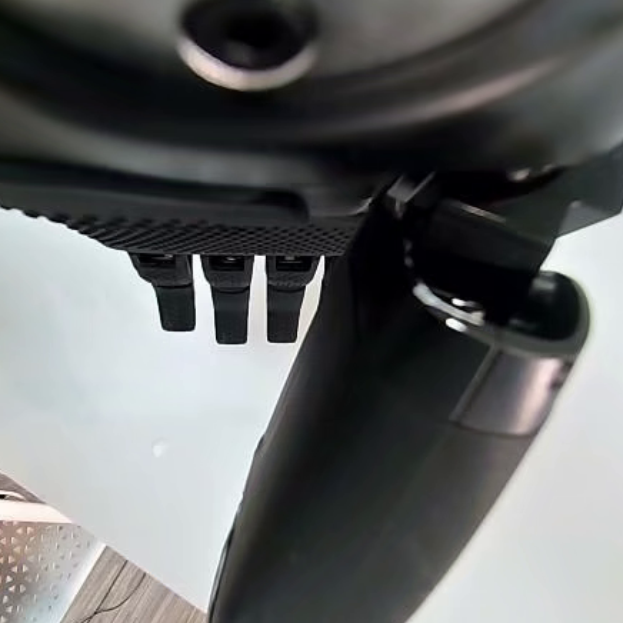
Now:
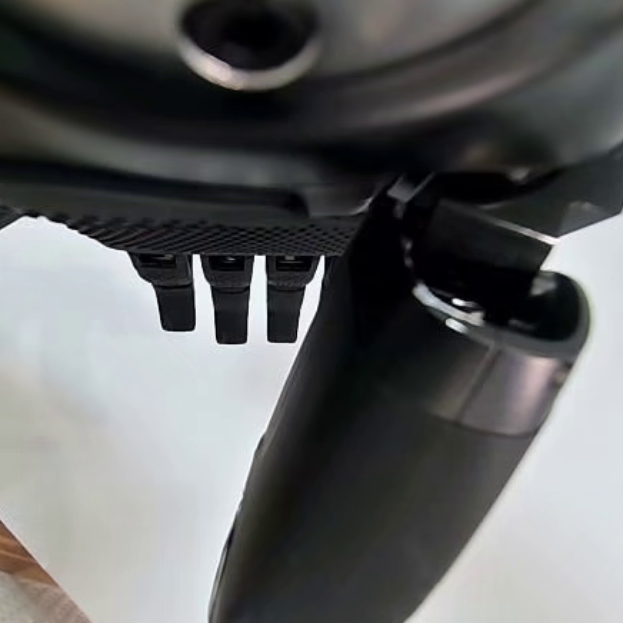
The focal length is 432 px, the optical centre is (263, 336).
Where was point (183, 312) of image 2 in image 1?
on the gripper
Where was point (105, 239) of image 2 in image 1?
on the gripper
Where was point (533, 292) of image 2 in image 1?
on the gripper
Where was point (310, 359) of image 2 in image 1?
on the gripper
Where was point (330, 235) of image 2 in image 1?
on the gripper
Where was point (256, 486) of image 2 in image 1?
on the gripper
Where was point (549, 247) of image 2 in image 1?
on the gripper
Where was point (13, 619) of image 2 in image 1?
out of view
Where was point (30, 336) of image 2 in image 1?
out of view
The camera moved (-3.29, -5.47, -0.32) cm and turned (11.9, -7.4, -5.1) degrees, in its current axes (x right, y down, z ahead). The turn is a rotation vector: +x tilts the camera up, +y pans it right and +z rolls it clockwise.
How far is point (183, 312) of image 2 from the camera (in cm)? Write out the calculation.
Same point in image 1: it moves with the camera, so can't triangulate
Estimated depth ≈ 17.8 cm
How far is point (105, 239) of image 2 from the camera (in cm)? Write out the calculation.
Same point in image 1: it moves with the camera, so can't triangulate
Estimated depth ≈ 8.4 cm
